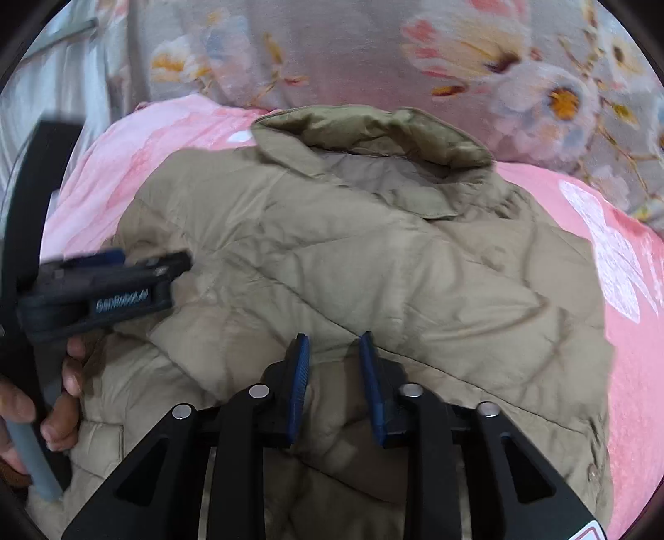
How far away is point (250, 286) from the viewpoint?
13.8cm

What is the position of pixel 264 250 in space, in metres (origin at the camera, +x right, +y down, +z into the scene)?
(-0.041, -0.017, 0.148)

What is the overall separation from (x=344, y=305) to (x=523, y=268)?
0.425 ft

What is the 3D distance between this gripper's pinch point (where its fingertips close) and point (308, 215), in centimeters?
7.8

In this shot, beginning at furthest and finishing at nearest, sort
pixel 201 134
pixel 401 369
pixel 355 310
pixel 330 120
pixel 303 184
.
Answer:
pixel 201 134 > pixel 330 120 > pixel 303 184 > pixel 355 310 > pixel 401 369

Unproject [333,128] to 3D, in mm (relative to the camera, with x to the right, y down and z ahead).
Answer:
(0, -166, 251)

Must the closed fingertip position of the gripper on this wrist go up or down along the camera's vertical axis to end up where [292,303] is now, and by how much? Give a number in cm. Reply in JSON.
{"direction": "up", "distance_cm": 2.4}

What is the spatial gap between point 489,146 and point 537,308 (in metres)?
0.36

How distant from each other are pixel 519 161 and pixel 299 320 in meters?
0.47

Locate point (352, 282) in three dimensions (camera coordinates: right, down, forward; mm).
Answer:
(9, 2, 125)

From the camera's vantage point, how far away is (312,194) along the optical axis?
16.0 cm

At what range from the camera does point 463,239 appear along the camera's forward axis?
166mm

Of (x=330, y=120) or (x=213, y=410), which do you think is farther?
(x=330, y=120)

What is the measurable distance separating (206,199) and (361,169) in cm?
16.7

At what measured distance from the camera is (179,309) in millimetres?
126

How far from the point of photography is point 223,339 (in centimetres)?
11.4

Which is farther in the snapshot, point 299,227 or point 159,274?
point 299,227

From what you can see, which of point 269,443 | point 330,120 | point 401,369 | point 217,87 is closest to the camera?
point 269,443

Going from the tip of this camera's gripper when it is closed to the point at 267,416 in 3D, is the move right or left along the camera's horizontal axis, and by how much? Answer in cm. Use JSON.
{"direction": "left", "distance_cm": 2.1}

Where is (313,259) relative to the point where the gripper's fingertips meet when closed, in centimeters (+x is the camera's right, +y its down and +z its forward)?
(-1.2, -4.6, 0.6)

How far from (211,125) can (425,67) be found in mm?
371

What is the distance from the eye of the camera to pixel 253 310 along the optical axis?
0.13m

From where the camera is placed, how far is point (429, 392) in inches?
2.82

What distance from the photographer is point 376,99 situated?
340mm

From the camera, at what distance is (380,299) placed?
119mm

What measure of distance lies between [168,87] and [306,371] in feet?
2.20

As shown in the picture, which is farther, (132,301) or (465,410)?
(132,301)
